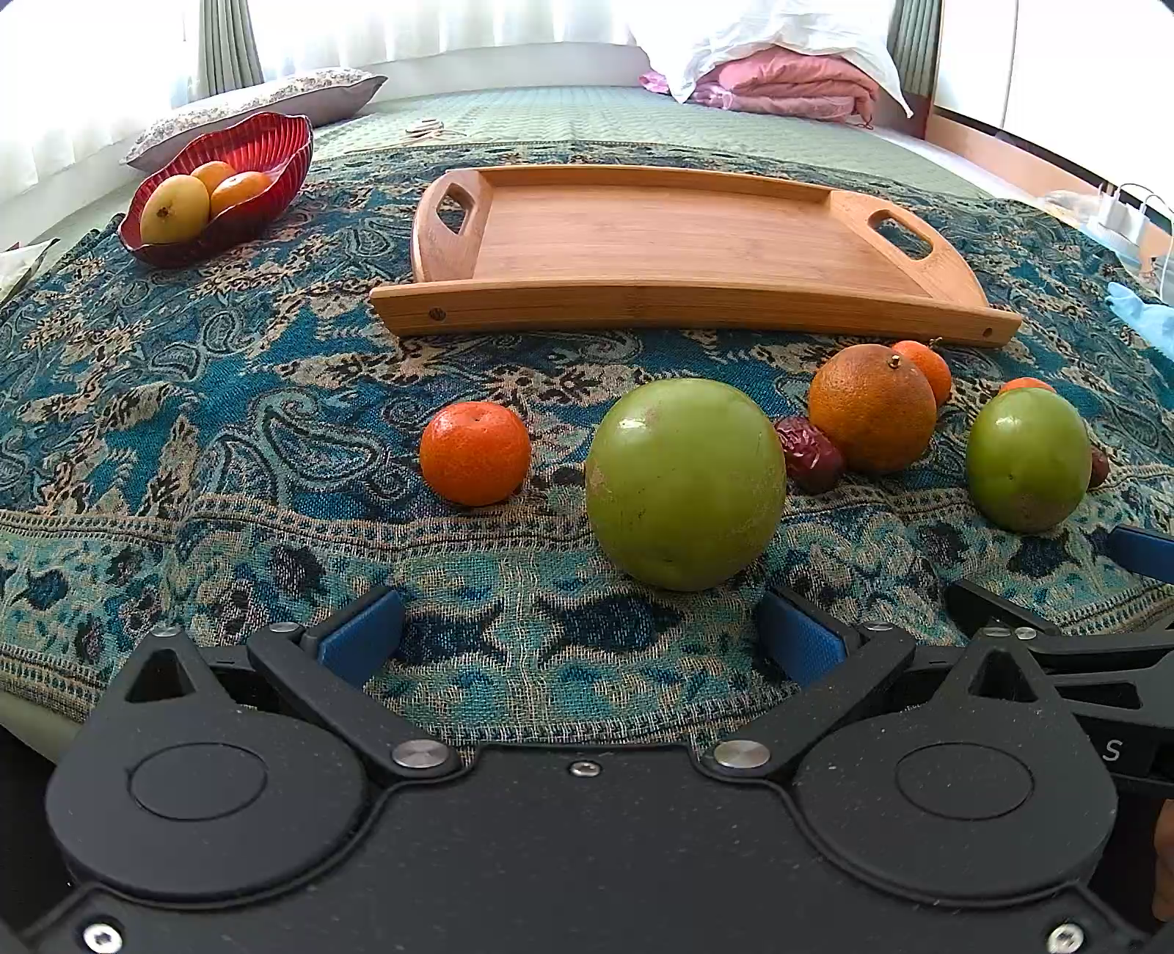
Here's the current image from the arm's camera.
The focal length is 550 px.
Prompt: Do you know how wide the large green fruit @ <687, 472> is?
Response: 54 mm

Prompt: I'd like to know the distance between the pillow @ <332, 94> and the large green fruit @ <687, 472>.
Response: 1406 mm

